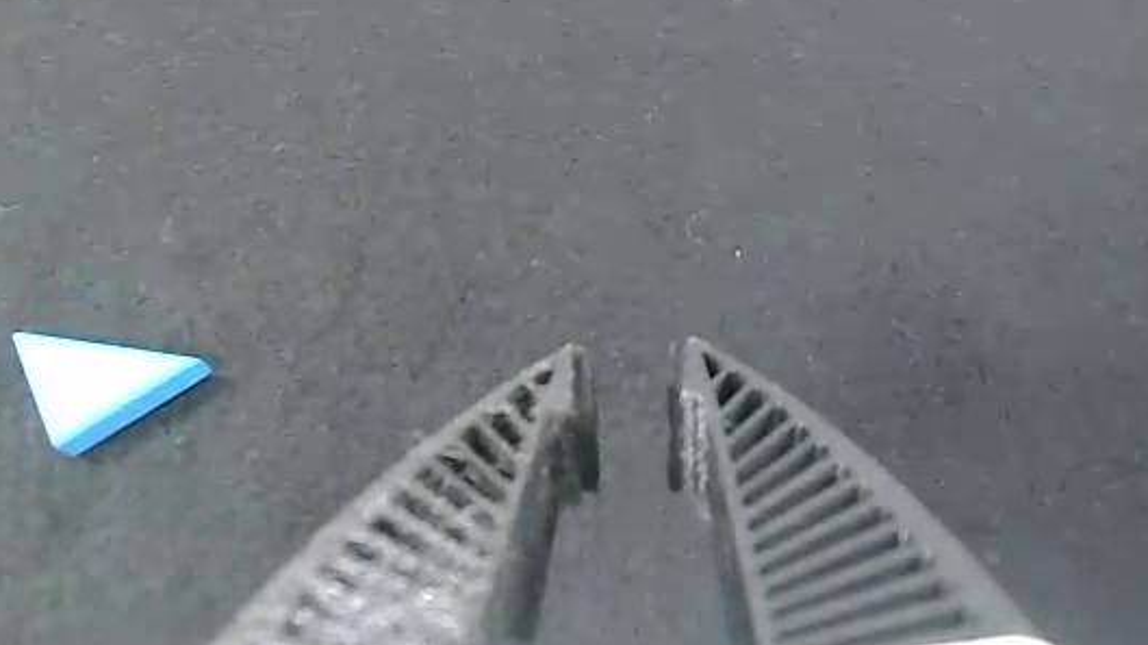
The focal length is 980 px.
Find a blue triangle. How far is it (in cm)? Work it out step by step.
Pixel: (109, 385)
Opposite edges: (100, 444), (114, 343)
Apparent size = sqrt((114 - 100)^2 + (444 - 343)^2) = 102 px
Actual size ≈ 2.3 cm
Depth = focal length * actual size / apparent size = 980 * 2.3 / 102 = 22.1 cm
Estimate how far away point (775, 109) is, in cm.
25.3
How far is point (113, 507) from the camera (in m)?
0.214
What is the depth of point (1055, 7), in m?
0.261
